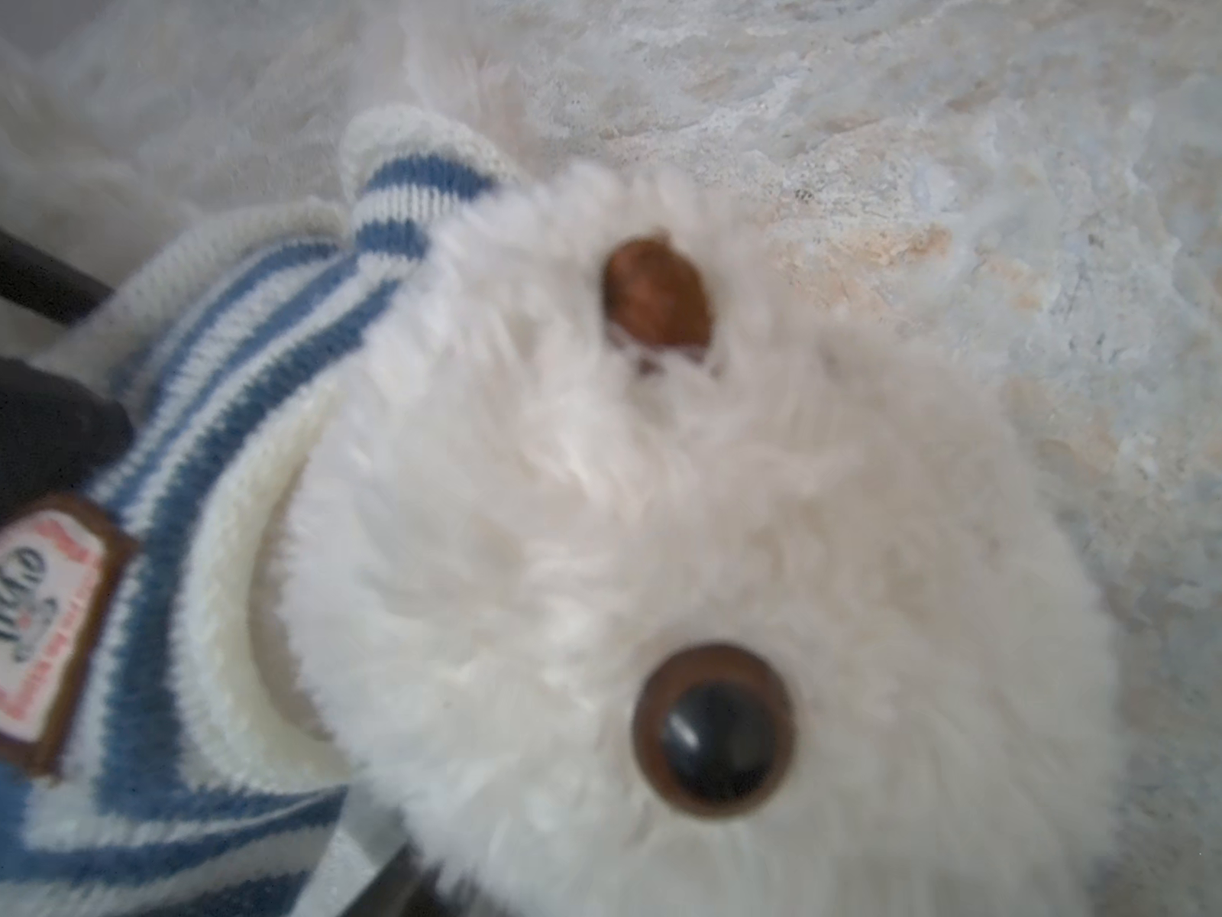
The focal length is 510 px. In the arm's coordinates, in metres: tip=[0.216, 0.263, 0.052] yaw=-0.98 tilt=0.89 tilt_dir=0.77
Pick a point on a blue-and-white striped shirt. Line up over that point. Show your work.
Blue-and-white striped shirt: at (195, 398)
Where the gripper would land: (694, 772)
Gap right in the picture: about -0.068 m
Gap up in the picture: about 0.058 m
Picture right, in the arm's axes = (cos(yaw), sin(yaw)) = (cos(-0.98), sin(-0.98)) = (0.557, -0.830)
Picture up, in the arm's axes = (-sin(yaw), cos(yaw)) = (0.830, 0.557)
Move = gap right * picture right + gap up * picture up = -0.068 * (0.557, -0.830) + 0.058 * (0.830, 0.557) = (0.010, 0.089) m
Target = tip + move = (0.216, 0.263) + (0.010, 0.089) = (0.226, 0.352) m
Length of the move = sqrt(0.010^2 + 0.089^2) = 0.090 m
Already lined up (within 0.02 m)? 0.090 >= 0.02, so no
